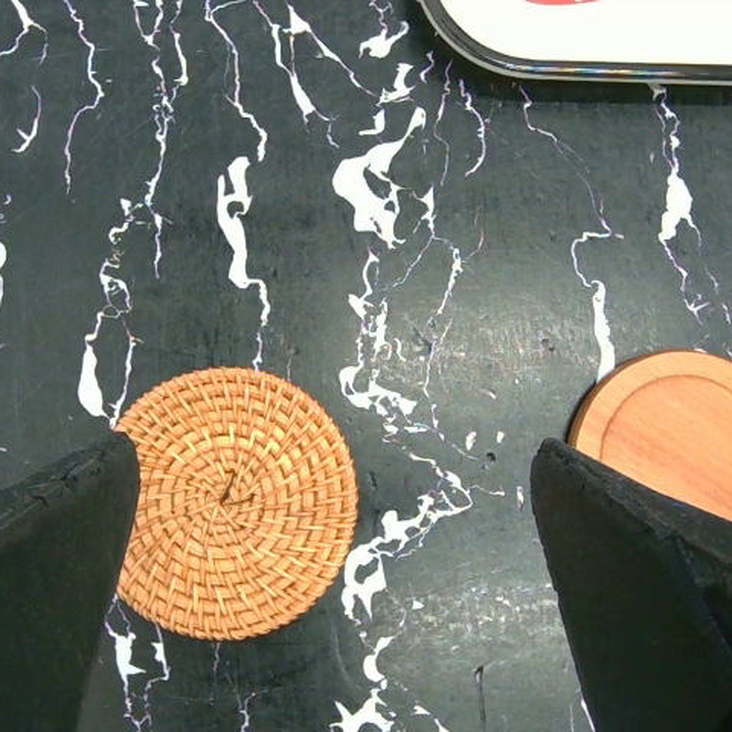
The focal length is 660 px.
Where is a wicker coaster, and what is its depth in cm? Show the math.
Position in the image: (249, 491)
Endpoints: (237, 369), (239, 637)
Size in the image = sqrt((239 - 237)**2 + (637 - 369)**2) = 268 px
Real size ~ 9.7 cm
Depth = focal length * real size / size in the image = 660 * 9.7 / 268 = 23.9 cm
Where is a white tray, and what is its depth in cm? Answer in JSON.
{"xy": [703, 41], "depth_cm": 26.3}
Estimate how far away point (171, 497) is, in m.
0.239
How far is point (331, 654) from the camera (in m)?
0.243
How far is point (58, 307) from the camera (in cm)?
25.0
